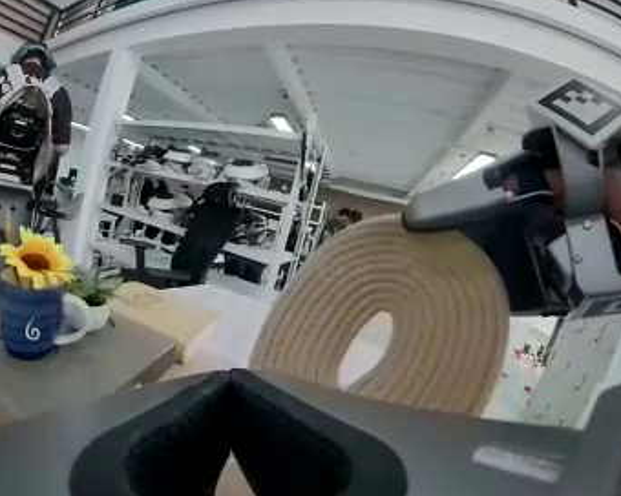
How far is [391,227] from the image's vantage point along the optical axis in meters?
0.223

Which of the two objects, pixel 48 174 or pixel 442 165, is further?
pixel 442 165

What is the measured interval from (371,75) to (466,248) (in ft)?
9.553

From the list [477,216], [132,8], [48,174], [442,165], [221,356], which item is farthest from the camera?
[442,165]

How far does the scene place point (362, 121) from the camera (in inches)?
143.24

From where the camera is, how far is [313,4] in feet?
5.056

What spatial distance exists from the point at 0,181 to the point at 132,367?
3.932 ft

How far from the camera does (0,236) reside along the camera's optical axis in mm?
711

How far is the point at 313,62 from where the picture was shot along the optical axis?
96.58 inches

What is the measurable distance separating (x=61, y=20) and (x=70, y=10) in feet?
0.816

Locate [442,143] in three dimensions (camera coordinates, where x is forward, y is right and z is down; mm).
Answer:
(3674, 1866, -1392)

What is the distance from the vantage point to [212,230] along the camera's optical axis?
4.833 ft

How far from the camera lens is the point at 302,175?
171.4 cm

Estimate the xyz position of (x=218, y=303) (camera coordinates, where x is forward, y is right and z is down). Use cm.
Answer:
(70.5, -24.2, 15.3)

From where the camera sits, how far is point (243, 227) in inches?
78.64

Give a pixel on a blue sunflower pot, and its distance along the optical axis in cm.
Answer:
(33, 309), 17.5 cm

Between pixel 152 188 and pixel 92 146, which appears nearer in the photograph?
pixel 92 146

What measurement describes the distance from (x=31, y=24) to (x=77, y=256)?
3.800 m
